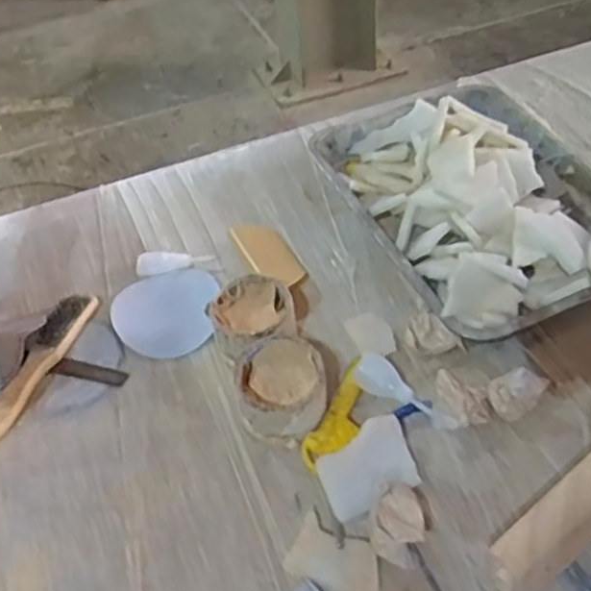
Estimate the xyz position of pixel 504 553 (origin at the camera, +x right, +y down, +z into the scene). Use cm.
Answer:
(14.9, 18.2, 52.7)

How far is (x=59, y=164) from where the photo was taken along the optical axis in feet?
7.078

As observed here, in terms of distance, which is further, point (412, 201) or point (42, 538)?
point (412, 201)

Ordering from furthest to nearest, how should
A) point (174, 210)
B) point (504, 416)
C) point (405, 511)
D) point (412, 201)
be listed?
point (174, 210) > point (412, 201) > point (504, 416) > point (405, 511)

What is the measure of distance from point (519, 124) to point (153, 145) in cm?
146.3

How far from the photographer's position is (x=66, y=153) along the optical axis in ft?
7.177

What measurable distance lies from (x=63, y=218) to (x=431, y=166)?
0.456m

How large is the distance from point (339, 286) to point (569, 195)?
1.022ft

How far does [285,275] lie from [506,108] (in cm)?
38.8

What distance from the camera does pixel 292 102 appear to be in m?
2.272

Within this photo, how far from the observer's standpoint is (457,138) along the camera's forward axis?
2.758 feet

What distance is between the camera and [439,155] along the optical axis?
0.836 meters

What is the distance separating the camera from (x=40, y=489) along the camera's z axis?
663 mm

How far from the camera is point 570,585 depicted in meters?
0.588

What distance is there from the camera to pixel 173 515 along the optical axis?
2.110 feet

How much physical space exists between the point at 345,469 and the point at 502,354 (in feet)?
0.700

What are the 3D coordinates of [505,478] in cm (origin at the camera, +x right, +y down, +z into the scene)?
(18.5, 15.8, 64.4)

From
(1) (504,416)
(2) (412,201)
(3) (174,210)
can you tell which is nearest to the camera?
(1) (504,416)

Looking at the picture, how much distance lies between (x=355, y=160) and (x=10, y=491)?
54.5 cm

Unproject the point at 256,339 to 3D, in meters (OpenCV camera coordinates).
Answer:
(-0.036, 0.040, 0.690)

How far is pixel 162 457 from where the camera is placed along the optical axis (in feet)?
2.229

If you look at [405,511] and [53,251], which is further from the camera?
[53,251]

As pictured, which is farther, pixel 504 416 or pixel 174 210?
pixel 174 210
